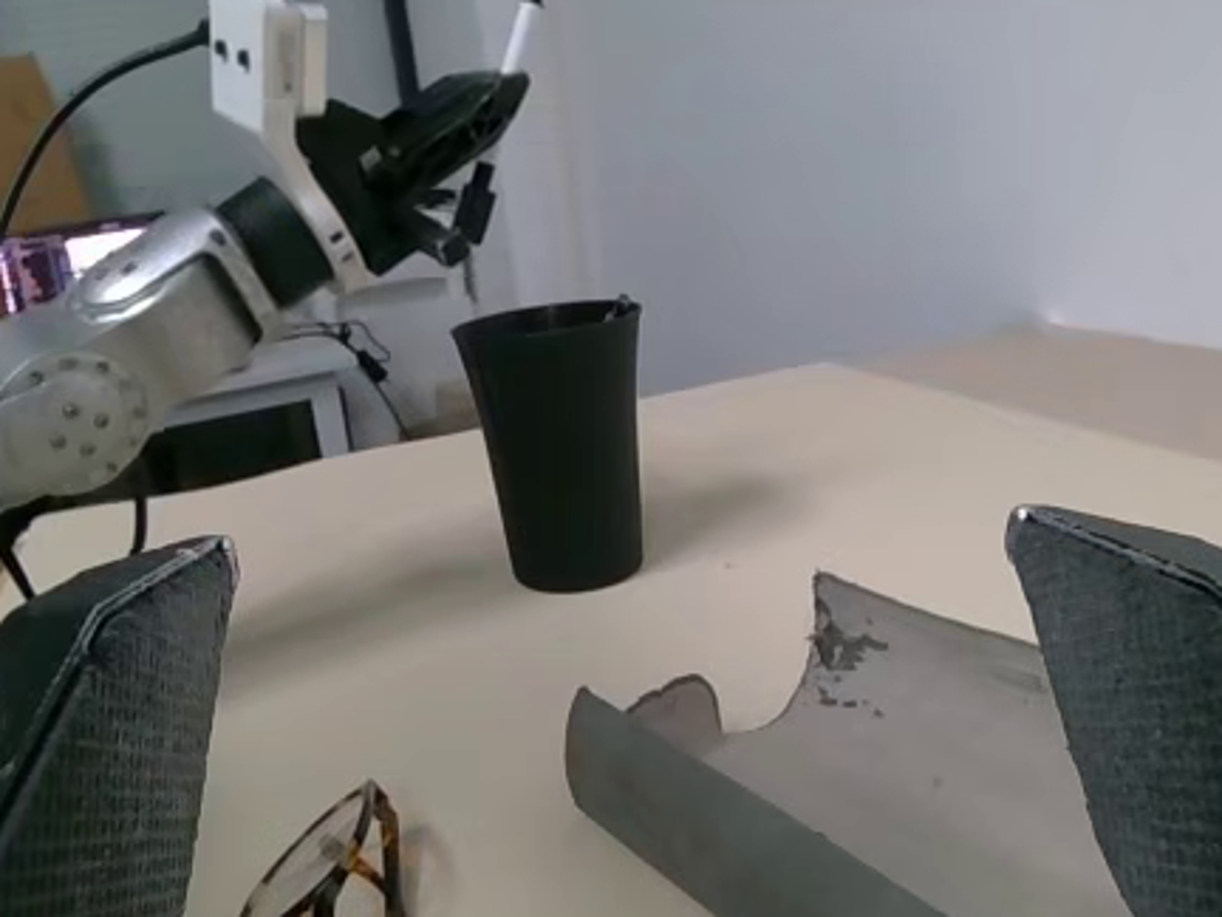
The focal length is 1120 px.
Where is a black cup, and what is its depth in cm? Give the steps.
Position in the image: (578, 544)
Edge pixels: (545, 306), (577, 590)
Apparent size = sqrt((577 - 545)**2 + (590 - 306)**2) = 286 px
True size ~ 13.2 cm
Distance from the camera = focal length * true size / apparent size = 1120 * 13.2 / 286 = 51.7 cm
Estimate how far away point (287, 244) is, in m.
0.399
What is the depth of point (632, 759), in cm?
29.3
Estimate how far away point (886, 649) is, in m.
0.333
